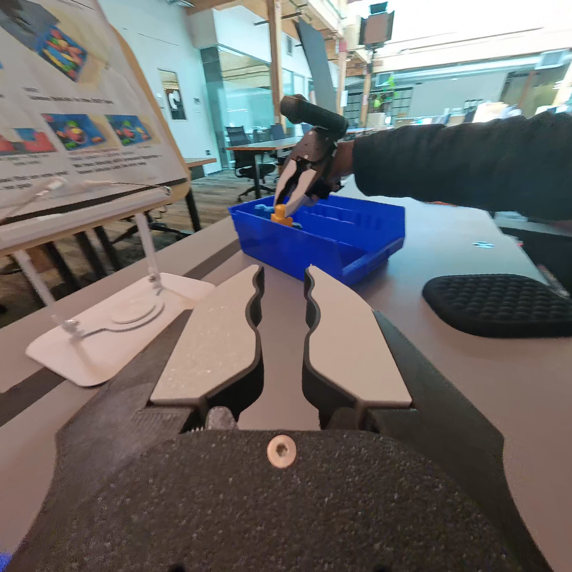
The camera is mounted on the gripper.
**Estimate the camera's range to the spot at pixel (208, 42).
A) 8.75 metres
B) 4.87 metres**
B)

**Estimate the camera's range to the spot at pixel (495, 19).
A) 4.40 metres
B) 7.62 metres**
A)

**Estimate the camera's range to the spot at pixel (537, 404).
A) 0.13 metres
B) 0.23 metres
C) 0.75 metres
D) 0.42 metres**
B)

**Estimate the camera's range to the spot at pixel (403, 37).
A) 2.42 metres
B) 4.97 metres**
B)

